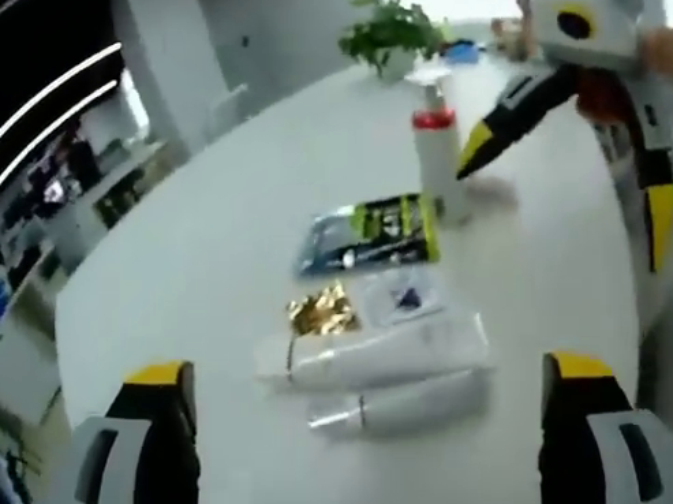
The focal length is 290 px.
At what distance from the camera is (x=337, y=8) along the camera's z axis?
1.980m

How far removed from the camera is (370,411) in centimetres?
17.1

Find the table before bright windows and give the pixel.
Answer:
(333, 153)

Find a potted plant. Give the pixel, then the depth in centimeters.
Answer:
(384, 32), 75.7 centimeters

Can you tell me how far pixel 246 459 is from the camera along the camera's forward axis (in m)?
0.192

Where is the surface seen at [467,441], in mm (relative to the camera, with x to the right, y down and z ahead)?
(85, 134, 154)

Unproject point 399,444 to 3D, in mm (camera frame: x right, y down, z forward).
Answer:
(40, 138, 171)

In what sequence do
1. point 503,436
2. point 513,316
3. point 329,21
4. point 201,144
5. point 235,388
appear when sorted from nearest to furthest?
point 503,436 < point 513,316 < point 235,388 < point 329,21 < point 201,144

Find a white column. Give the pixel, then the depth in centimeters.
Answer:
(169, 51), 192.5 centimeters

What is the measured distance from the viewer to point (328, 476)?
0.552 feet

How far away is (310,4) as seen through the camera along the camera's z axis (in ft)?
6.685

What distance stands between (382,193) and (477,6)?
7.575 feet

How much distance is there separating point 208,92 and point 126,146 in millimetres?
1411

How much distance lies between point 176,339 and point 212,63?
3078 millimetres

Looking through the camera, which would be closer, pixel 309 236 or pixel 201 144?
pixel 309 236

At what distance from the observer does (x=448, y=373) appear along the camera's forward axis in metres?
0.186

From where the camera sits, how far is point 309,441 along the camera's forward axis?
0.193 m

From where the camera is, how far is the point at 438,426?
171 mm

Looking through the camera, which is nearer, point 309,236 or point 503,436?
point 503,436

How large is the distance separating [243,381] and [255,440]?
62 mm
